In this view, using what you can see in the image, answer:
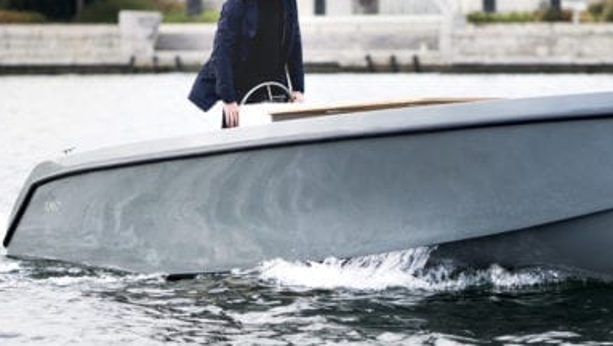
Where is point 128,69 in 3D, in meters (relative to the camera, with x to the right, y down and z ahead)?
(-5.48, -3.19, 63.15)

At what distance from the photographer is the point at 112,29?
64.6 meters

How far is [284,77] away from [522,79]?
143 feet

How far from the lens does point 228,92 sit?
42.0ft

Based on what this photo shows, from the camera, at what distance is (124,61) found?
63686mm

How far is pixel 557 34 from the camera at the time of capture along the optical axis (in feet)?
203

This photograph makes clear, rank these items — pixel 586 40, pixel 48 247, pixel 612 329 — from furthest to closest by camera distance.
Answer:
pixel 586 40, pixel 48 247, pixel 612 329

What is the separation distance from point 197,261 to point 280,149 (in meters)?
1.36

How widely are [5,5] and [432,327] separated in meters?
59.3

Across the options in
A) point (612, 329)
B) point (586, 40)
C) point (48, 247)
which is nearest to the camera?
point (612, 329)

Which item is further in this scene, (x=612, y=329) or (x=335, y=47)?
(x=335, y=47)

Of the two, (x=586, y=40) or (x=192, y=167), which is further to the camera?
(x=586, y=40)

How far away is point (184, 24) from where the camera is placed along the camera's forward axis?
66.9 metres

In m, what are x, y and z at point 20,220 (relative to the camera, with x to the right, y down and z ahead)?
(-1.92, 0.31, 13.80)

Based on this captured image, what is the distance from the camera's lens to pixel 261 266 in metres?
12.6

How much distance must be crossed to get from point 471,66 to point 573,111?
1975 inches

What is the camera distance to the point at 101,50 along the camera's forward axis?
211 ft

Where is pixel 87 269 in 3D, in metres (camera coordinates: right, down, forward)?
(-1.45, 0.64, 13.59)

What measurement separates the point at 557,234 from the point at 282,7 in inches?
91.6

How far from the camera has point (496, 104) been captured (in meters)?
11.5

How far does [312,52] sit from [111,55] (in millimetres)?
6320

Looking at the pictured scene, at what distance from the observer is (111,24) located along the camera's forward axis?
67832mm

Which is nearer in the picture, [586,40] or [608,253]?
[608,253]
